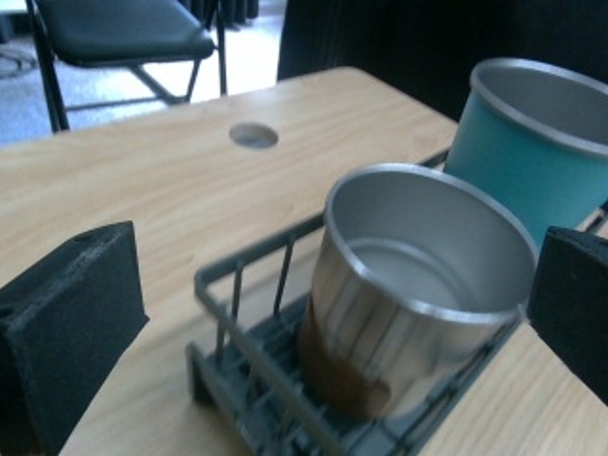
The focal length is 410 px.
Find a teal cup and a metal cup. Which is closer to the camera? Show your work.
Teal cup: pixel (557, 137), depth ≈ 15.1 cm
Metal cup: pixel (426, 263), depth ≈ 18.9 cm
Depths: 15.1 < 18.9
Closer: teal cup
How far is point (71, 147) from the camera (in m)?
0.35
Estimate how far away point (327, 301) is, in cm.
14.7
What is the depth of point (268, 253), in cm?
17.1
